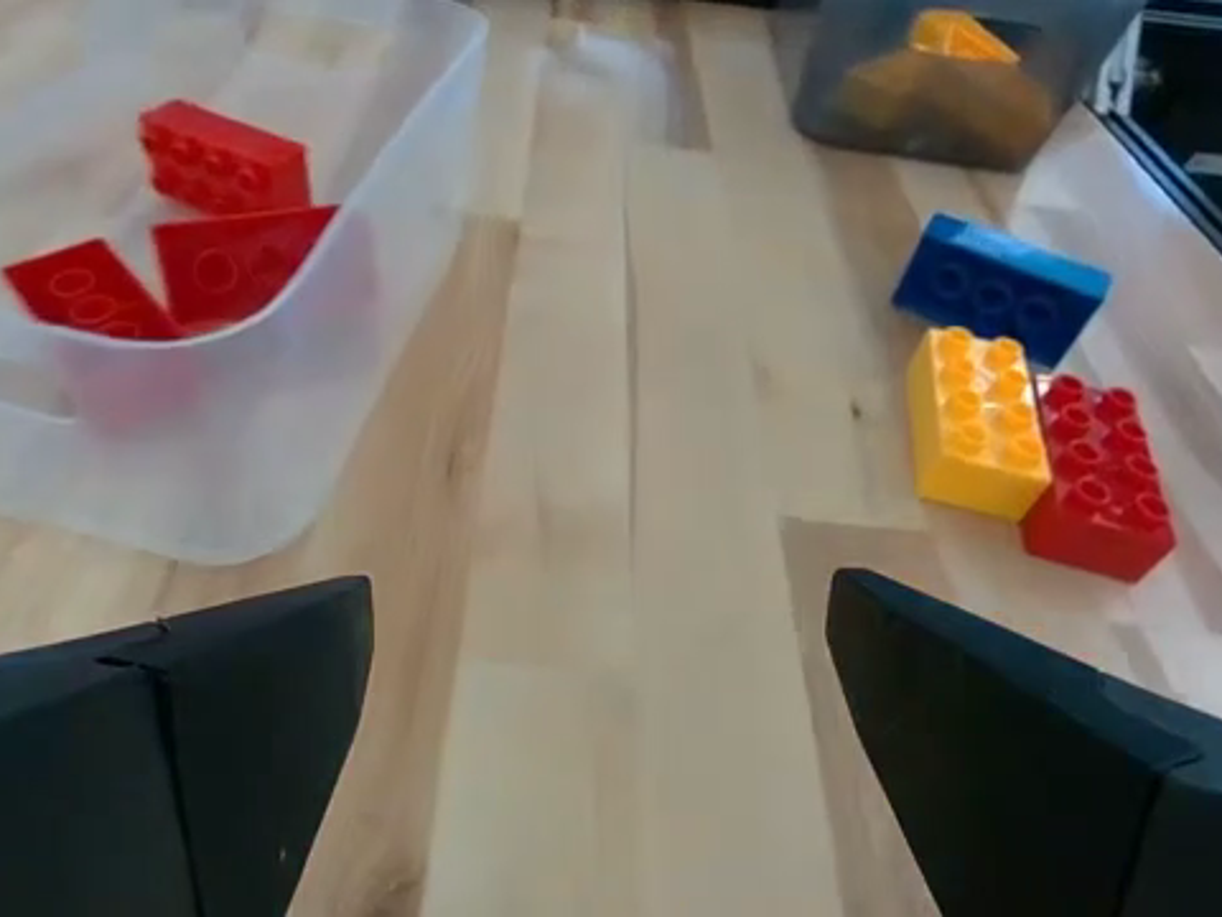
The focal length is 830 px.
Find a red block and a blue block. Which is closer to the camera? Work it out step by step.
Red block: at (1095, 526), depth: about 23.0 cm
Blue block: at (989, 284), depth: about 30.0 cm
Comparison: 23.0 < 30.0
Answer: red block
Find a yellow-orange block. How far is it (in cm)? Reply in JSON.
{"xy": [978, 436], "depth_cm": 24.5}
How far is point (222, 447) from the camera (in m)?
0.180
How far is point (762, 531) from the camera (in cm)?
24.1
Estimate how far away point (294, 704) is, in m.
0.081
